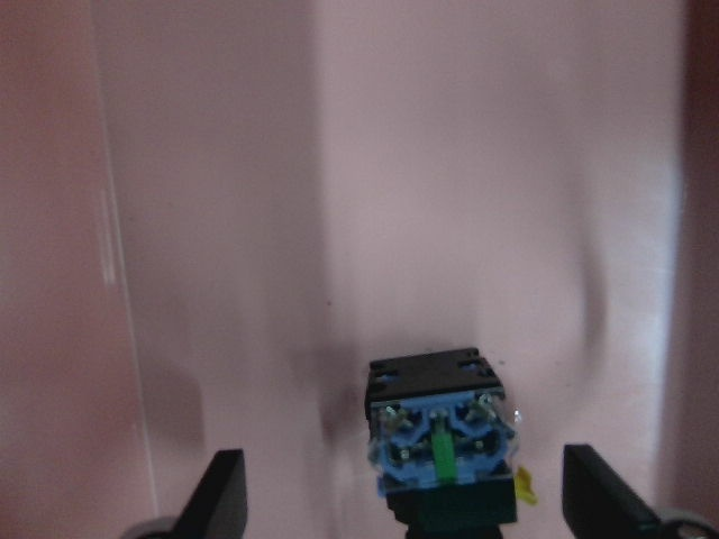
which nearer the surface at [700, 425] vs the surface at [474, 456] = surface at [474, 456]
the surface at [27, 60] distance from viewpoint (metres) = 0.116
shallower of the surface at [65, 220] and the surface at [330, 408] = surface at [65, 220]
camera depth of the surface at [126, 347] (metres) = 0.152
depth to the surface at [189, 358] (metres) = 0.154
